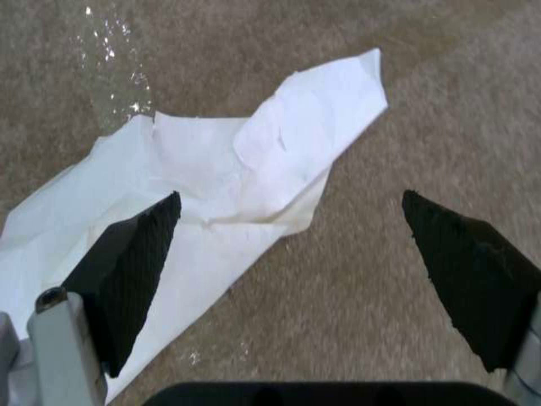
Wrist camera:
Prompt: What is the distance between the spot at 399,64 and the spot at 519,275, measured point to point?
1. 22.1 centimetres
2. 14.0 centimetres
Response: 1.

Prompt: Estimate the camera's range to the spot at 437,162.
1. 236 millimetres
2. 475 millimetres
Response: 1.

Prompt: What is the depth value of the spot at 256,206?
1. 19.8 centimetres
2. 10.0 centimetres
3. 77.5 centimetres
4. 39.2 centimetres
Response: 1.

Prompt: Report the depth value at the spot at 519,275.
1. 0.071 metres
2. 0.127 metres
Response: 1.

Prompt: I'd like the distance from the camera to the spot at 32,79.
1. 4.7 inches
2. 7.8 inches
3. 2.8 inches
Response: 2.

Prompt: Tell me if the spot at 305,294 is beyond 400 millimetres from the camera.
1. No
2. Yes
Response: 1.

